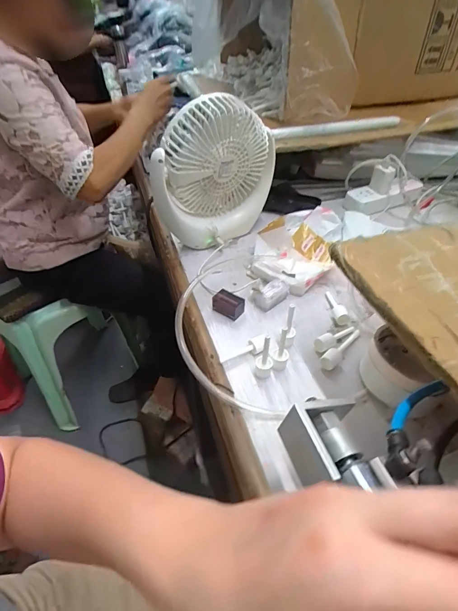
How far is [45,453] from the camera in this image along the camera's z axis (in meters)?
0.271

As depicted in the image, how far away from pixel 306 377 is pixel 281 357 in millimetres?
43

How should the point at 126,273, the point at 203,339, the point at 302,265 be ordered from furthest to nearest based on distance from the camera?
the point at 126,273
the point at 302,265
the point at 203,339

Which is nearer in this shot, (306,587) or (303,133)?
(306,587)

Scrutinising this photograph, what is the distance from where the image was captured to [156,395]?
106.0cm

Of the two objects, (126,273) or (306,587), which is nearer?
(306,587)

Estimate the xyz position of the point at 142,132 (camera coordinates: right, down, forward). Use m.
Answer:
(-0.196, -0.394, 0.815)

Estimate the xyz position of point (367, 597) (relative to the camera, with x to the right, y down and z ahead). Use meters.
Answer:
(0.041, 0.087, 0.107)

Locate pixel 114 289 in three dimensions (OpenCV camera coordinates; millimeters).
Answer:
(-296, -43, 925)

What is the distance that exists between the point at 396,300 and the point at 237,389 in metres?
0.193

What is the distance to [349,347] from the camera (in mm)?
440

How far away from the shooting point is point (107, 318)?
1.476 metres

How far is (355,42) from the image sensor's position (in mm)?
667

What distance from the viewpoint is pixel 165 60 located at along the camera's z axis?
1.325 metres

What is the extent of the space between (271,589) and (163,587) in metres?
0.058

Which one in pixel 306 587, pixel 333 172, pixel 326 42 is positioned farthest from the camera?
pixel 333 172

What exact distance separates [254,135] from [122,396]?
0.955 m

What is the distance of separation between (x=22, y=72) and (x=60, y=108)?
70 millimetres

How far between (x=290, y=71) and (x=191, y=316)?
1.582 ft

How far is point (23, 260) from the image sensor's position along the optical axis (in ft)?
2.679

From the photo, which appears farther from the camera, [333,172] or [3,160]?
[333,172]

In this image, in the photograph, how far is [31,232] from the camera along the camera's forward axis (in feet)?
2.573

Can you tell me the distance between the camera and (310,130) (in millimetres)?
612
